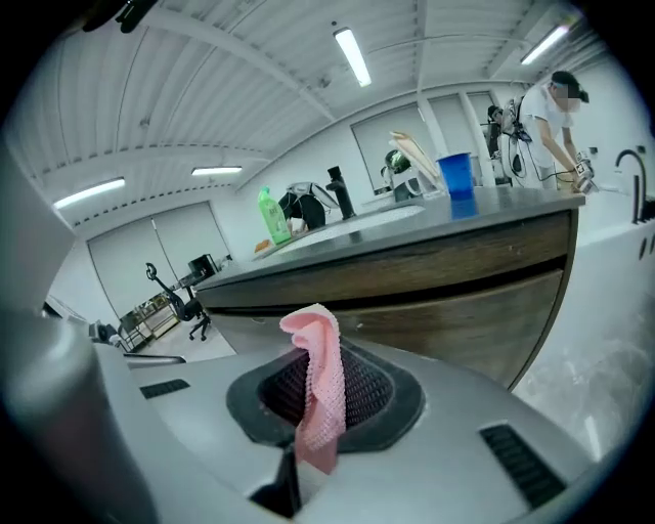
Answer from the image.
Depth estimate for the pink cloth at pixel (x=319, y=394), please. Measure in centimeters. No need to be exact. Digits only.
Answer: 8
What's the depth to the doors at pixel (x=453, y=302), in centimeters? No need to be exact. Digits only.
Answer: 15
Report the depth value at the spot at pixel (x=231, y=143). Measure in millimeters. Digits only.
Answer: 2400
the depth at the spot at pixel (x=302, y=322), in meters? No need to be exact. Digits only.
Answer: 0.10
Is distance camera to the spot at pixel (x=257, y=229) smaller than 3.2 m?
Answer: no
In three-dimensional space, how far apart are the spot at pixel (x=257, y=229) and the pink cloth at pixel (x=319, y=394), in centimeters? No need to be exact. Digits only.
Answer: 535
